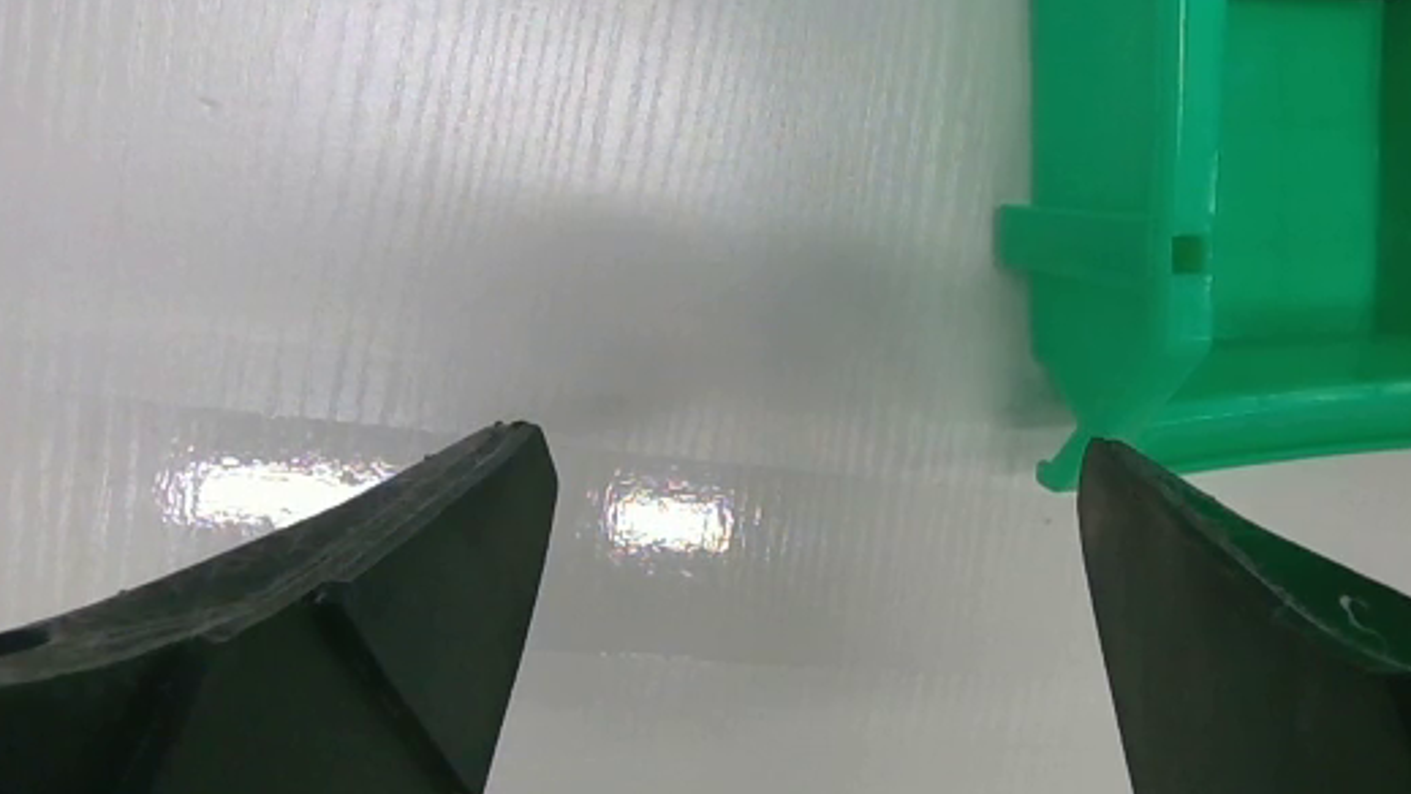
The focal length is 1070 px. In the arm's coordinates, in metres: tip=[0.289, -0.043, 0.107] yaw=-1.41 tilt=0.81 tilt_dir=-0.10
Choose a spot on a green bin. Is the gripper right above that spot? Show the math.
Green bin: at (1325, 227)
Spot straight below the gripper: (718, 358)
Gap right in the image ≈ 0.156 m
Gap up in the image ≈ 0.030 m
Image right, in the arm's axes = (cos(yaw), sin(yaw)) = (cos(-1.41), sin(-1.41)) = (0.160, -0.987)
Image up, in the arm's axes = (-sin(yaw), cos(yaw)) = (0.987, 0.160)
Move = gap right × image right + gap up × image up = 0.156 × (0.160, -0.987) + 0.030 × (0.987, 0.160) = (0.055, -0.149) m
Goal = tip + move = (0.289, -0.043) + (0.055, -0.149) = (0.344, -0.192) m
Length of the move = √(0.055² + (-0.149)²) = 0.159 m
Lined up (within 0.02 m)? 0.159 ≥ 0.02, so no
